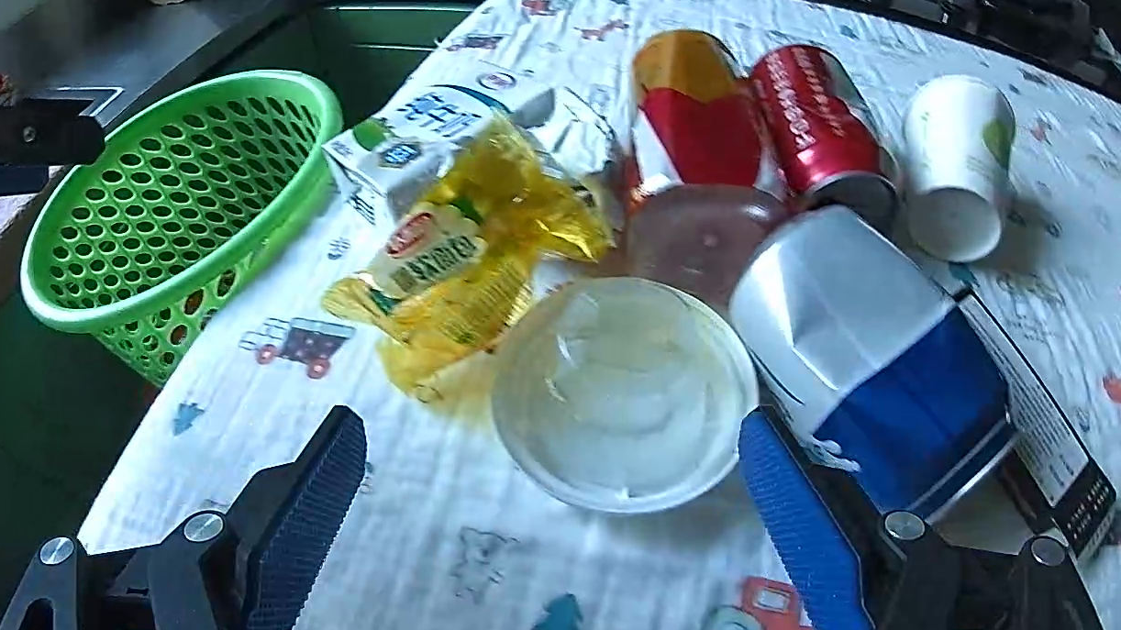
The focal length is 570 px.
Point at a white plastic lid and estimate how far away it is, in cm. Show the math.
Position in the image: (622, 392)
Endpoints: (610, 512), (640, 279)
Apparent span = √((640 - 610)² + (512 - 279)²) = 235 px
True span ≈ 7.9 cm
Depth = focal length · true span / apparent span = 570 · 7.9 / 235 = 19.2 cm
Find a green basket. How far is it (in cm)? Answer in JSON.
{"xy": [205, 184], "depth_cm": 45.2}
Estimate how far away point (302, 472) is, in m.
0.08
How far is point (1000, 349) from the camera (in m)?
0.18
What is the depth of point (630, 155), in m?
0.22
